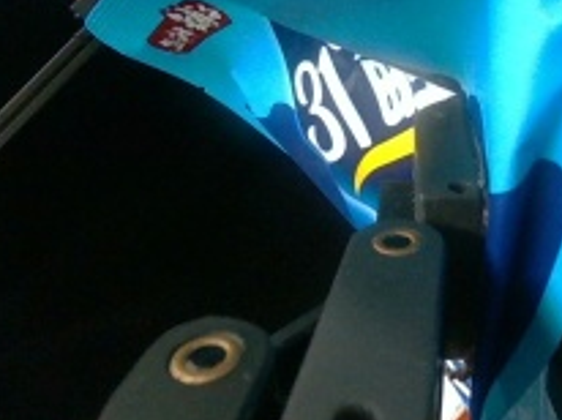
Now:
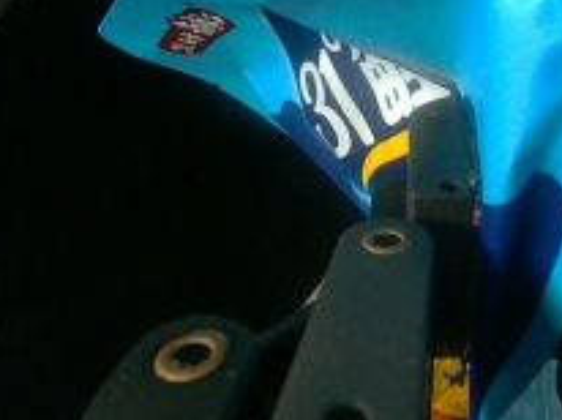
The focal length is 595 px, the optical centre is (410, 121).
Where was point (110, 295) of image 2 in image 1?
[145, 316]
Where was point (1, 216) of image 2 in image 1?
[61, 234]
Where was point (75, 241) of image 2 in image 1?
[121, 262]
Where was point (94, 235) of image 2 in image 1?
[138, 259]
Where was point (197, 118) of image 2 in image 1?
[243, 160]
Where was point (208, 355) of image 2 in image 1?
on the gripper
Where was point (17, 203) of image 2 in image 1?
[77, 223]
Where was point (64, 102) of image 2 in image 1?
[130, 136]
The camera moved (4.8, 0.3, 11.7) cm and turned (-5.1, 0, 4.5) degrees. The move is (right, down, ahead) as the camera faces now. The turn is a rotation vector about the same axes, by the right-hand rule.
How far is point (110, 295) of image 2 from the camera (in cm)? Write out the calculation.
Match in image 1: (145, 316)
Lens distortion: small
Without the rotation = (145, 316) rotated by (5.1, 0, -4.5) degrees = (166, 278)
Disparity in x = 166 - 110 = 56 px
Pixels from centre = 166 - 410 = -244 px
Depth = (focal length × move right - pixels from centre × move ahead) / disparity = (595 × 4.8 - (-244) × 11.7) / 56 = (2856 - (-2854.8)) / 56 = 5710.8 / 56 = 102.0 cm
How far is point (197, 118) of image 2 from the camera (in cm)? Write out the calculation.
Match in image 1: (243, 160)
Lens distortion: small
Without the rotation = (243, 160) rotated by (5.1, 0, -4.5) degrees = (245, 120)
Disparity in x = 245 - 197 = 48 px
Pixels from centre = 245 - 410 = -165 px
Depth = (focal length × move right - pixels from centre × move ahead) / disparity = (595 × 4.8 - (-165) × 11.7) / 48 = (2856 - (-1930.5)) / 48 = 4786.5 / 48 = 99.7 cm
